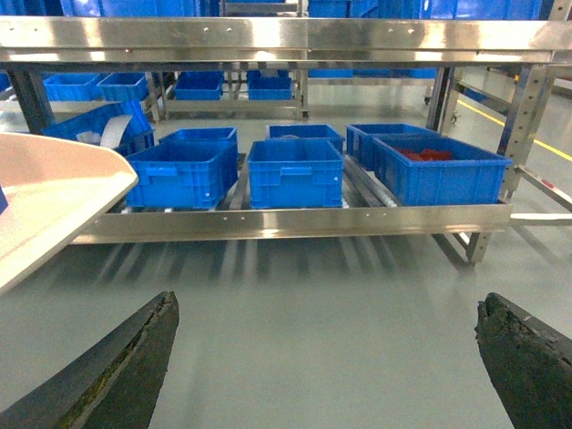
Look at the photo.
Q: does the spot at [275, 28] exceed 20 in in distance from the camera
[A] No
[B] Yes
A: [B] Yes
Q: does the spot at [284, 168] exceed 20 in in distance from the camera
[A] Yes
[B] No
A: [A] Yes
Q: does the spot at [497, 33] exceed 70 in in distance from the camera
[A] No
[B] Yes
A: [A] No
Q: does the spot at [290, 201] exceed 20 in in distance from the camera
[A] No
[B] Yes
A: [B] Yes
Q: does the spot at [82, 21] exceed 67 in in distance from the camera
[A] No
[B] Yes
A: [A] No
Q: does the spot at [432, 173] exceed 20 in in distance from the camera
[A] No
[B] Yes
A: [B] Yes
